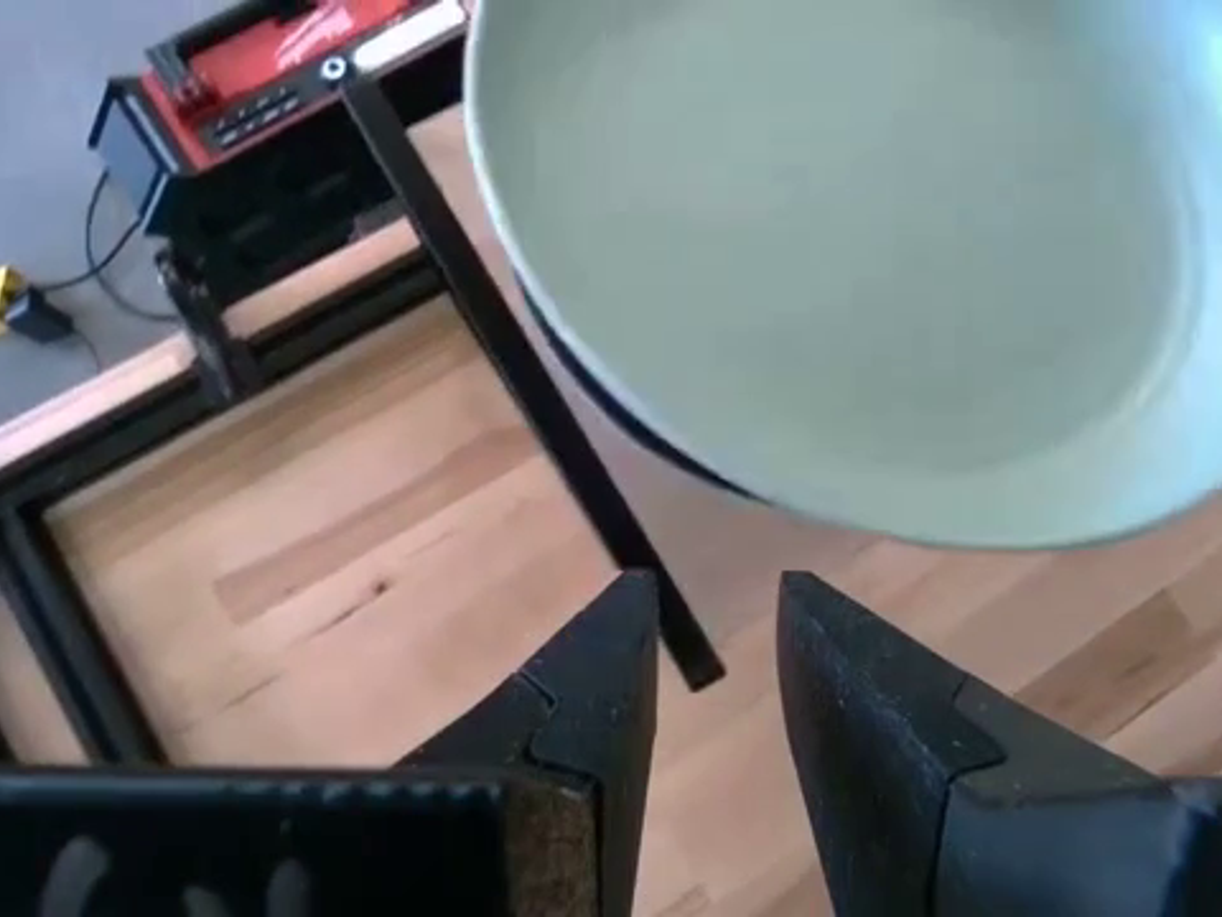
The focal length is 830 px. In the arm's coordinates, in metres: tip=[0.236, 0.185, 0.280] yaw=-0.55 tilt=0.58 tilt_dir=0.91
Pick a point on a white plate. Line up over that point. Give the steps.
White plate: pixel (869, 212)
Going straight down, the gripper lands at: (630, 641)
Error right in the picture ≈ 0.046 m
Error up in the picture ≈ 0.096 m
Picture right, in the arm's axes = (cos(yaw), sin(yaw)) = (cos(-0.55), sin(-0.55)) = (0.853, -0.523)
Picture up, in the arm's axes = (-sin(yaw), cos(yaw)) = (0.523, 0.853)
Move = error right · picture right + error up · picture up = 0.046 · (0.853, -0.523) + 0.096 · (0.523, 0.853) = (0.089, 0.058) m
Target = tip + move = (0.236, 0.185) + (0.089, 0.058) = (0.325, 0.243) m
Distance to move = √(0.089² + 0.058²) = 0.106 m
Already lined up (within 0.02 m)? 0.106 ≥ 0.02, so no
